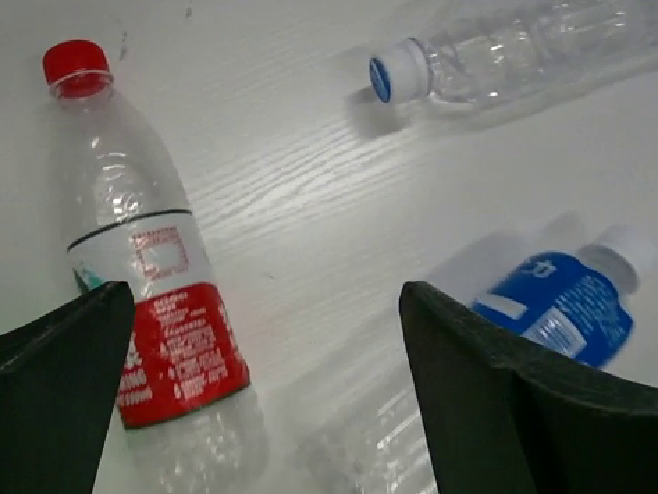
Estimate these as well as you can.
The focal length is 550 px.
(1) Which way to the blue-labelled bottle at column 561, row 301 from the tool tip, left or right? Use a full sentence.
Solution: Relative to my fingers, the blue-labelled bottle at column 561, row 301 is on my right.
(2) Given the gripper's current pointing direction, how far ahead of the fingertips is the blue-labelled bottle at column 561, row 301? Round it. Use a full sentence.
Solution: Along where the gripper points, the separation between its tips and the blue-labelled bottle at column 561, row 301 is 5 centimetres.
